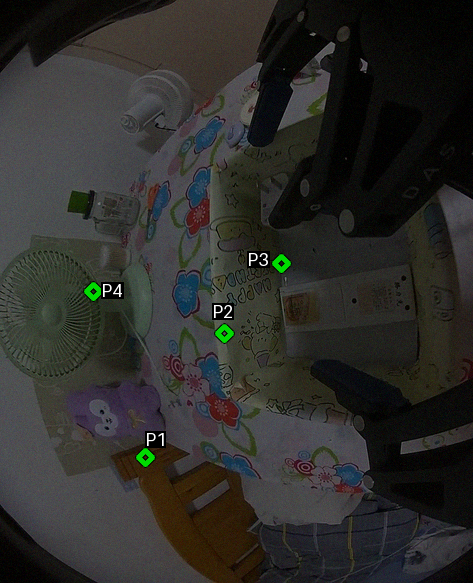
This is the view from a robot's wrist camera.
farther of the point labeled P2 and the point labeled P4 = the point labeled P4
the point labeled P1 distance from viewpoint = 39 cm
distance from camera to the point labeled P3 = 23 cm
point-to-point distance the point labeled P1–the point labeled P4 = 42 cm
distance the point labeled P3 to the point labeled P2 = 10 cm
